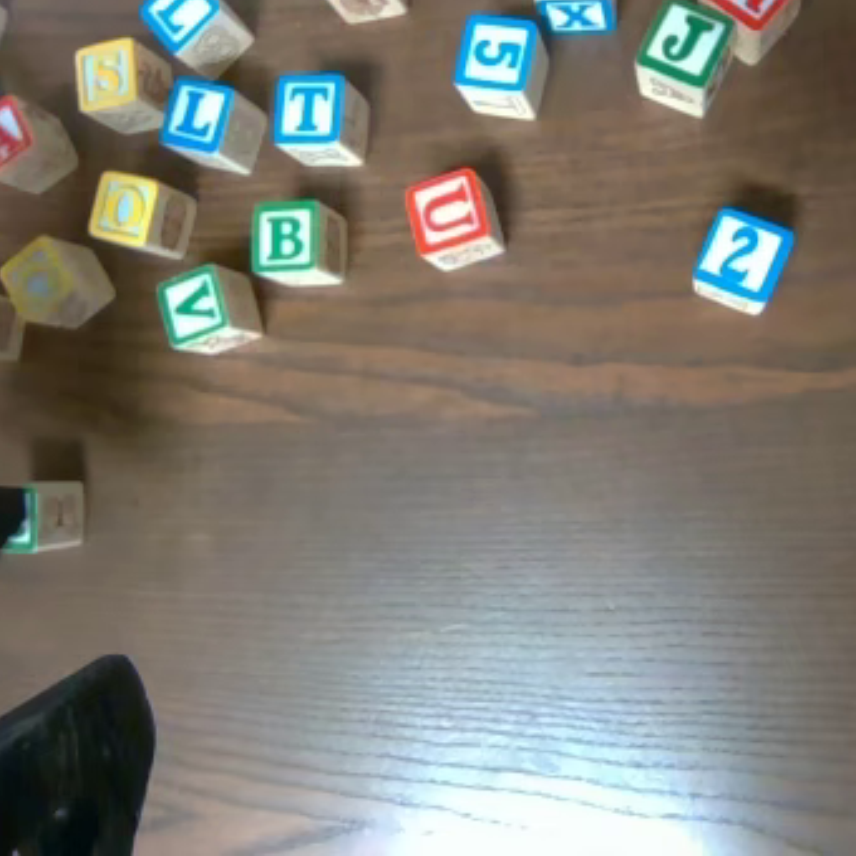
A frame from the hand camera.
Prompt: With the camera turning leftward, would whatever is at the centre of the current view leave the shot later or earlier than the yellow cube at pixel <56, 285>?
Response: earlier

Prompt: Which way should the gripper drift, right or left, to bump into the yellow block at pixel <124, 202>?
Response: left

